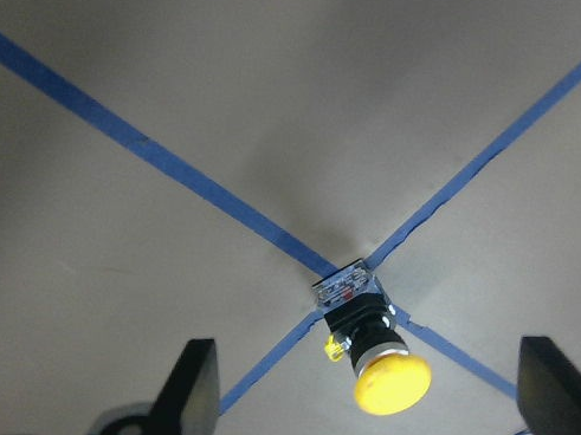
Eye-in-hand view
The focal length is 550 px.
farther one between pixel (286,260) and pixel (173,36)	pixel (286,260)
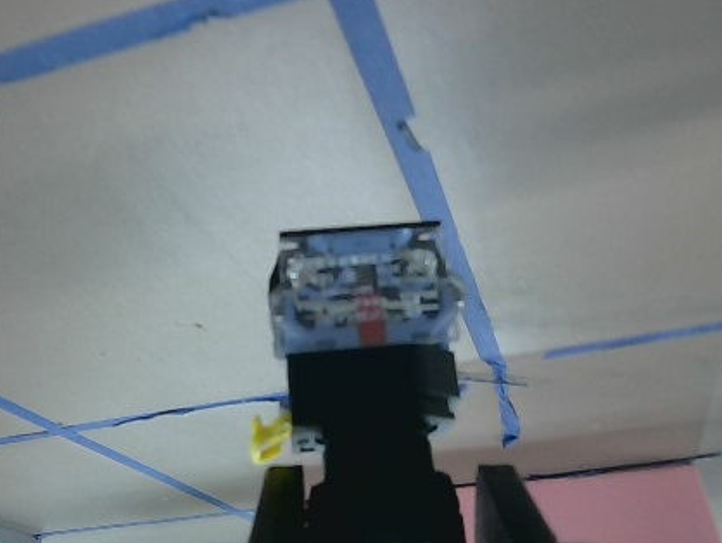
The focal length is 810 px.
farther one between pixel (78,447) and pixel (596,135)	pixel (78,447)
